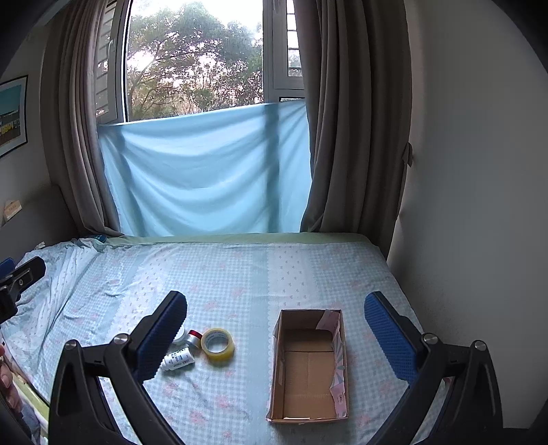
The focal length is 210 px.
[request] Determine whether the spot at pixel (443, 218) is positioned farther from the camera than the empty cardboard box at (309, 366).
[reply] yes
